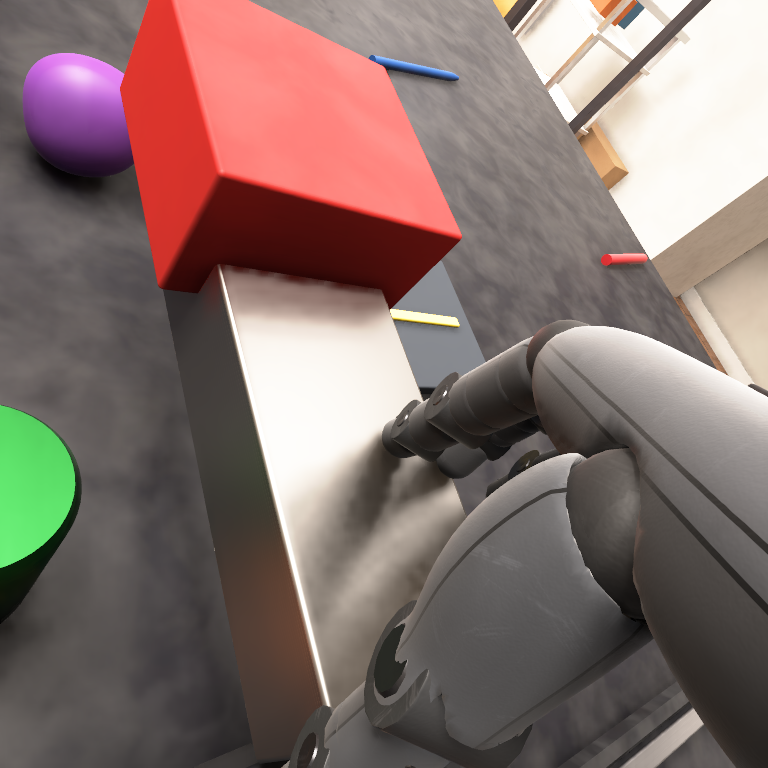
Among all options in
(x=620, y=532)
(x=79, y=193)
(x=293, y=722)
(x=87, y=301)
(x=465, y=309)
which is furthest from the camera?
(x=465, y=309)

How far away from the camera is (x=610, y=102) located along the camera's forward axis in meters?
2.913

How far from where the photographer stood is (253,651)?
0.607 ft

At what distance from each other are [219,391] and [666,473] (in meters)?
0.164

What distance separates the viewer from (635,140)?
9.875ft

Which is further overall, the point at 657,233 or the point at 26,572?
the point at 657,233

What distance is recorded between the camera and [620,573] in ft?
0.256

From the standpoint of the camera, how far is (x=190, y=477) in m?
0.310

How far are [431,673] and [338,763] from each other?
0.033m

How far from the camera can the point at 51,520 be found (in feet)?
0.589

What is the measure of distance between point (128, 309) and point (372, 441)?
203 millimetres

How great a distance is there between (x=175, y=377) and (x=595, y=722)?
354 mm

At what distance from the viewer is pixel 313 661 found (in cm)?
16.0

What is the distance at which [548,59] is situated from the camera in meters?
3.419

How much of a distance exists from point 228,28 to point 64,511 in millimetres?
183

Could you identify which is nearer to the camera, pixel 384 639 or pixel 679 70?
pixel 384 639

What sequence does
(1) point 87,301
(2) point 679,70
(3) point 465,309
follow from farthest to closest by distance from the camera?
(2) point 679,70 → (3) point 465,309 → (1) point 87,301

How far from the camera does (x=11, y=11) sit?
40.4 cm

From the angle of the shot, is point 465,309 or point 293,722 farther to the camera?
point 465,309

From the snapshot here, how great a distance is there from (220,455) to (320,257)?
84 millimetres

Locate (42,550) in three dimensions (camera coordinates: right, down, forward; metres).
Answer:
(-0.103, 0.050, 0.176)

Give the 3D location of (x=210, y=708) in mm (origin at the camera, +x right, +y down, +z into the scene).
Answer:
(-78, 145, 261)

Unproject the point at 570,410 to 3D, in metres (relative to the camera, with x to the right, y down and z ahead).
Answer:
(0.033, 0.005, 0.103)
